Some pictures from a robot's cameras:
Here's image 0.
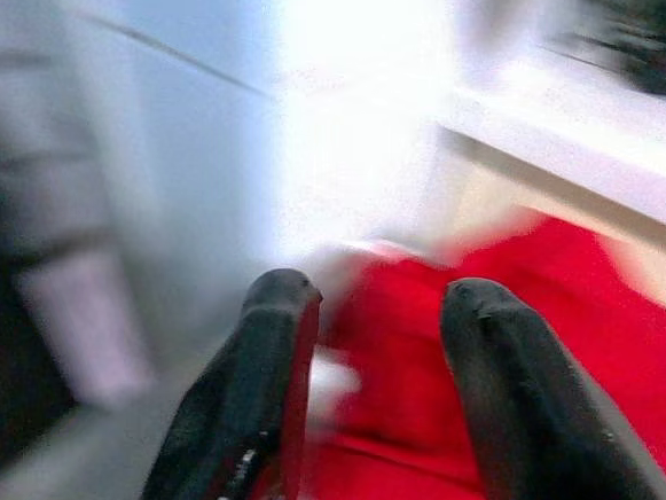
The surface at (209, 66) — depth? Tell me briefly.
Somewhere near 22.1 centimeters.
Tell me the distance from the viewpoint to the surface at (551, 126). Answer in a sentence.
I'd say 35.3 centimeters.
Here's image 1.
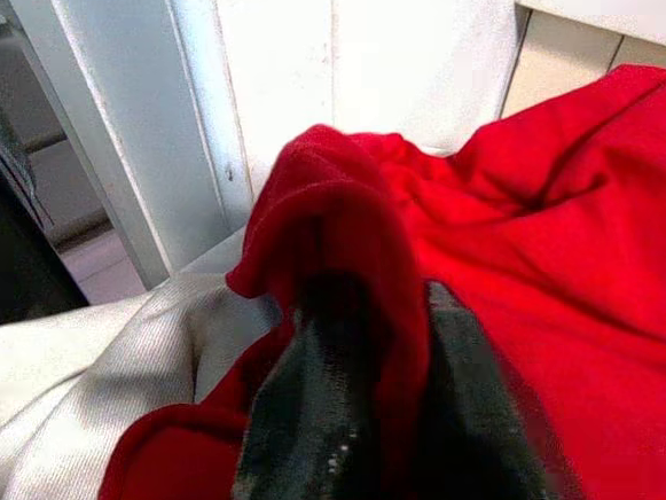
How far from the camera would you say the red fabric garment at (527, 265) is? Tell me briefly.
Approximately 11.4 centimeters.
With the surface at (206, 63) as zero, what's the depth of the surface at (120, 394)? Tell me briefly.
Something like -5.9 centimeters.
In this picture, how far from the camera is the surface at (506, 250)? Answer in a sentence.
The depth is 11.7 centimeters.
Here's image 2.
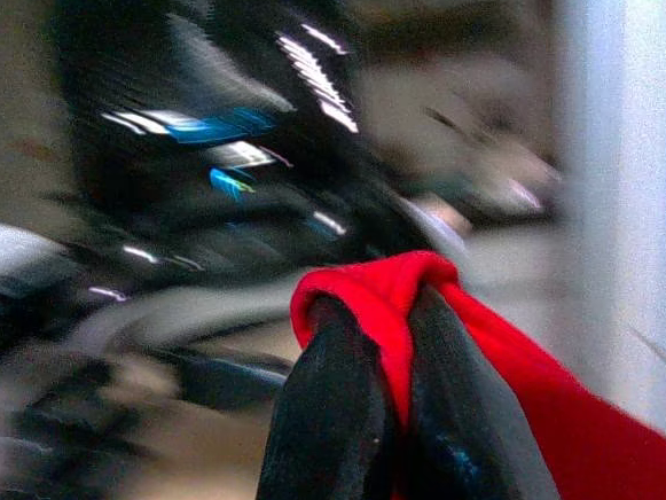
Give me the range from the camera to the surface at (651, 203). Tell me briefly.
25.3 centimeters from the camera.
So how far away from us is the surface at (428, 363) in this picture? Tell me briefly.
Roughly 6.5 centimeters from the viewpoint.
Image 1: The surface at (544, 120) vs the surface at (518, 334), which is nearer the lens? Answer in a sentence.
The surface at (518, 334) is closer to the camera.
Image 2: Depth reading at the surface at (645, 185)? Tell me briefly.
Roughly 25.5 centimeters from the viewpoint.
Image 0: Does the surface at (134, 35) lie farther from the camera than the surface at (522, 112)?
No.
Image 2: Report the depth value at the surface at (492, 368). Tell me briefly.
Estimated at 6.6 centimeters.
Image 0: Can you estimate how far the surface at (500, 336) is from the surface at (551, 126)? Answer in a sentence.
They're about 33.4 centimeters apart.
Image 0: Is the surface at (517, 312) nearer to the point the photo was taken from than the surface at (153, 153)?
Yes.
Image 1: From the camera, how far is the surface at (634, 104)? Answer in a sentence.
The camera is 12.1 centimeters from the surface at (634, 104).
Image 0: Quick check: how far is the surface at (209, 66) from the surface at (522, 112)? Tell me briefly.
approx 25.2 centimeters
